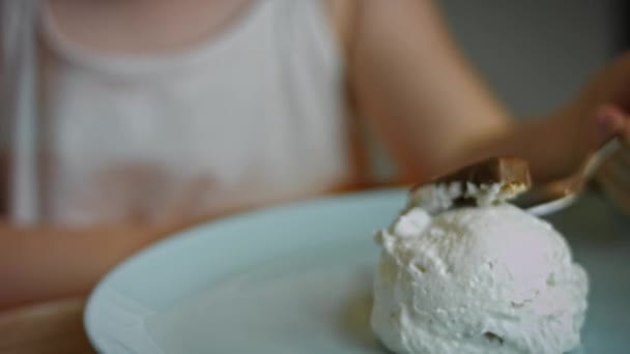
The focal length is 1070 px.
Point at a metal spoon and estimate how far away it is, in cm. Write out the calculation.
Pixel: (565, 188)
Edges: (527, 211), (621, 146)
Apparent size = sqrt((621 - 527)^2 + (211 - 146)^2) = 114 px
Actual size: about 4.2 cm
Depth = focal length * actual size / apparent size = 1070 * 4.2 / 114 = 39.4 cm
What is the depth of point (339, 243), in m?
0.445
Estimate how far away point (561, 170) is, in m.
0.517
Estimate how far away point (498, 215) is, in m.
0.361
